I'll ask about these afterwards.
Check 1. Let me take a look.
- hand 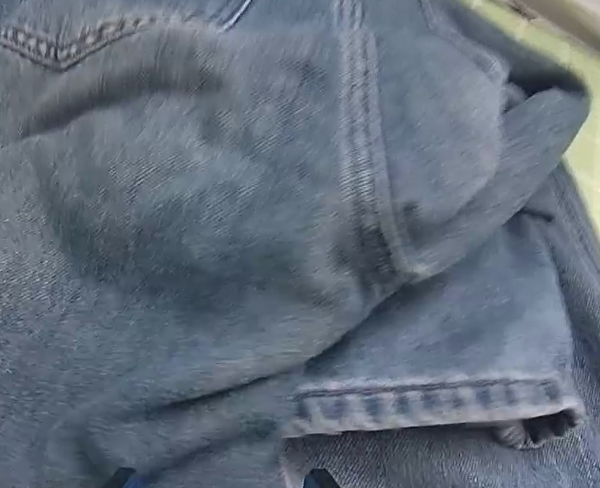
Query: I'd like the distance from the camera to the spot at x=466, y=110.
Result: Maybe 20.9 cm.
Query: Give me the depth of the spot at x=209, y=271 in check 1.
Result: I'd estimate 18.3 cm.
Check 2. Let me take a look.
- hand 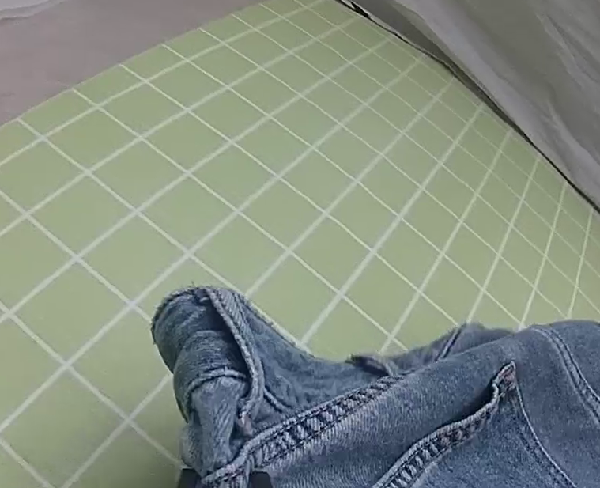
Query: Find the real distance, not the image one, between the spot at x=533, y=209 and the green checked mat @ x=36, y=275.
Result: Looks like 41.3 cm.
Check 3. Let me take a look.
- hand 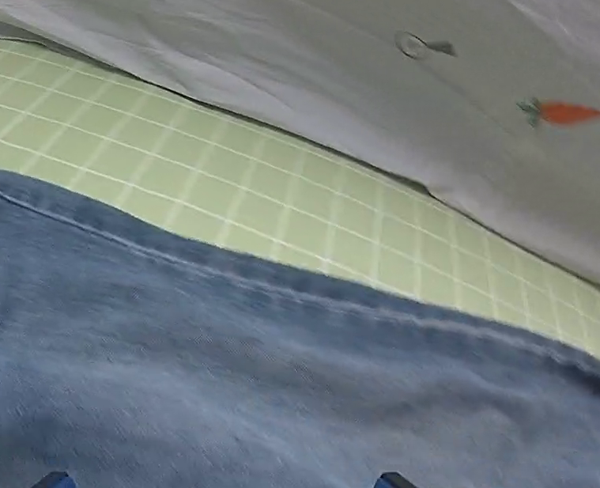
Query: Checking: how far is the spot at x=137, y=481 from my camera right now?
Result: Approximately 22.2 cm.
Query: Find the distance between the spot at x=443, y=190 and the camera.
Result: Estimated at 56.4 cm.
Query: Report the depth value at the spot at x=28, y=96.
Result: 46.2 cm, roughly.
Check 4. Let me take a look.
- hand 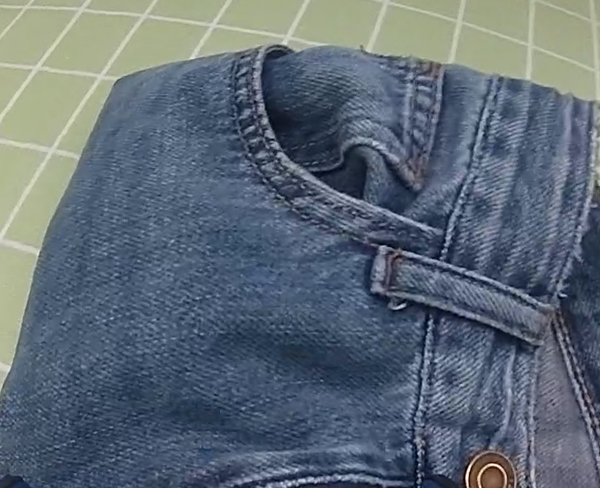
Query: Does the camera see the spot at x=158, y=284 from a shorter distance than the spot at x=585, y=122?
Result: Yes
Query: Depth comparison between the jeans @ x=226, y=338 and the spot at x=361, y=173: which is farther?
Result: The spot at x=361, y=173 sits farther back.
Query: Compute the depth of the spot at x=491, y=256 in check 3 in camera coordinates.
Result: Roughly 53.3 cm from the viewpoint.
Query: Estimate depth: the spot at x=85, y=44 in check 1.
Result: 20.6 cm from the camera.
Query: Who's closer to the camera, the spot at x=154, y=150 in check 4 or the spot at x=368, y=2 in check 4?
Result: The spot at x=154, y=150 in check 4, by the look of it.
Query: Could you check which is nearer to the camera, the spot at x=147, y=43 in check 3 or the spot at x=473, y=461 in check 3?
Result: The spot at x=473, y=461 in check 3, it seems.
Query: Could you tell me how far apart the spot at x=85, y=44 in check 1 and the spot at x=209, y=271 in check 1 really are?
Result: approx 10.4 cm
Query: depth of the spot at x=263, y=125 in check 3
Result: The camera is 55.0 cm from the spot at x=263, y=125 in check 3.
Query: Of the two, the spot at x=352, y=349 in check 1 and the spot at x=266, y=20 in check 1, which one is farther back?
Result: The spot at x=266, y=20 in check 1.
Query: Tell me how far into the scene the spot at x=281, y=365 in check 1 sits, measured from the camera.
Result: Approximately 17.2 cm.
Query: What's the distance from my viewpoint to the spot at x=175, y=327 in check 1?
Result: Close to 17.5 cm.
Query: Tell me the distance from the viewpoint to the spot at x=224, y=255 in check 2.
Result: It's 32.1 cm away.
